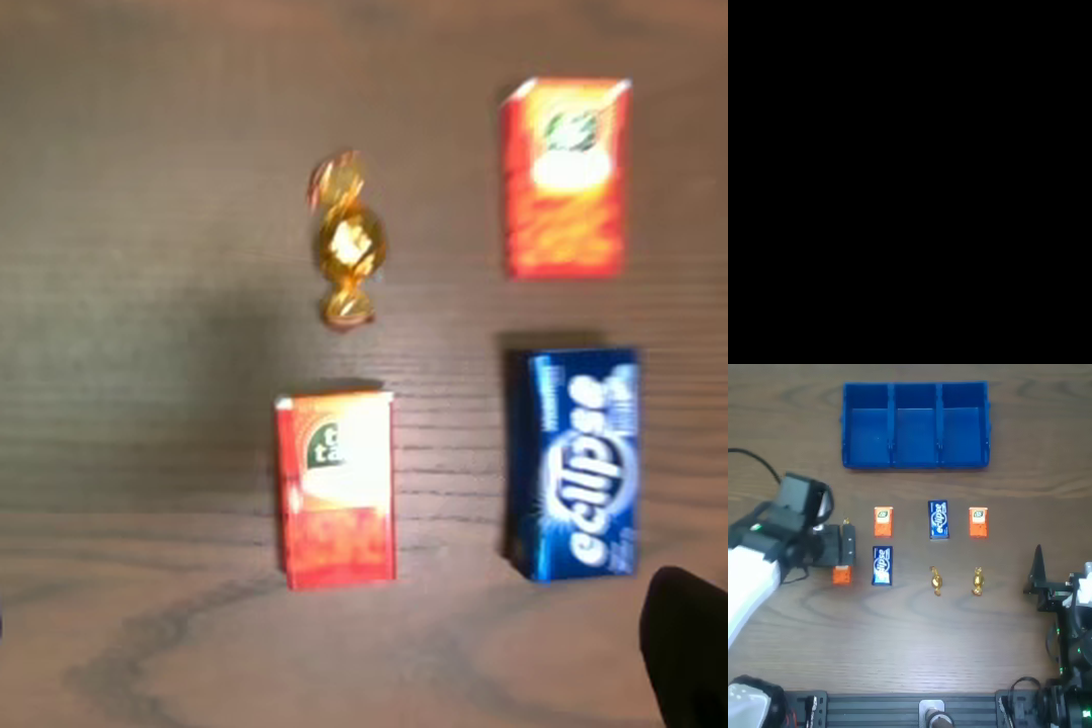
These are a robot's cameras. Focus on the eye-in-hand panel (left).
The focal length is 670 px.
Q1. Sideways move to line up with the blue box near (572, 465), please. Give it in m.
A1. Right 0.08 m.

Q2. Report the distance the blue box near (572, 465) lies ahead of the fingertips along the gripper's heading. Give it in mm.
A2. About 108 mm.

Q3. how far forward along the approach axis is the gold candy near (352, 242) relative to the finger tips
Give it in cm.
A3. About 14 cm.

